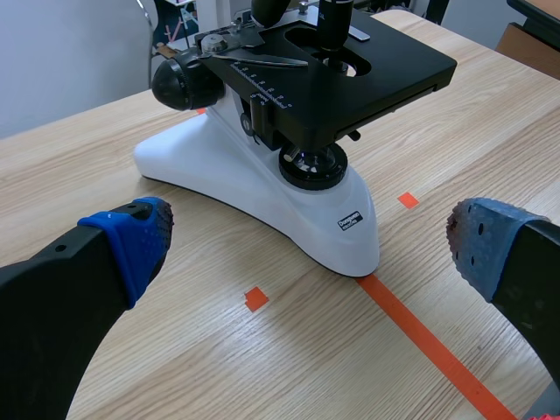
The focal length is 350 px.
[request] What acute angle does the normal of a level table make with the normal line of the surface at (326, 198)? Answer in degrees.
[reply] 31
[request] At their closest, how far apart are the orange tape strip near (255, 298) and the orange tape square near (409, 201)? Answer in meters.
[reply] 0.20
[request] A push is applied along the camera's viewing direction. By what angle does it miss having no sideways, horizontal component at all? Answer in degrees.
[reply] 39
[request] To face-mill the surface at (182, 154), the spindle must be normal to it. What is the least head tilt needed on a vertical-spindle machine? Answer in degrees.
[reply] 27
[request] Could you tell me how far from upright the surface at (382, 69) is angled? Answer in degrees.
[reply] 88
